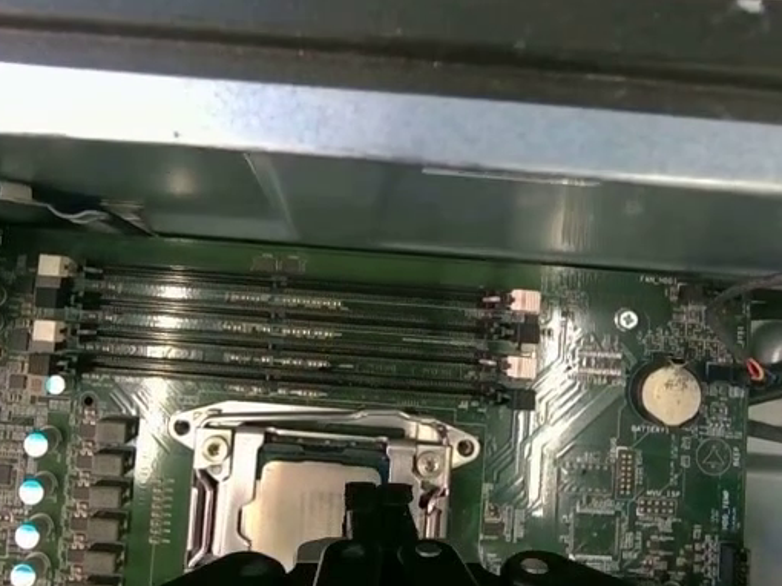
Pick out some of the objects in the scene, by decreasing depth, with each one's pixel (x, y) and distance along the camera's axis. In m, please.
1. silver screw: [626, 319]; 0.204 m
2. silver screw: [428, 464]; 0.196 m
3. silver screw: [215, 451]; 0.196 m
4. metal CPU socket bracket: [270, 479]; 0.193 m
5. cylindrical capacitor: [40, 442]; 0.192 m
6. cylindrical capacitor: [37, 487]; 0.191 m
7. cylindrical capacitor: [31, 533]; 0.190 m
8. silver screw: [534, 566]; 0.109 m

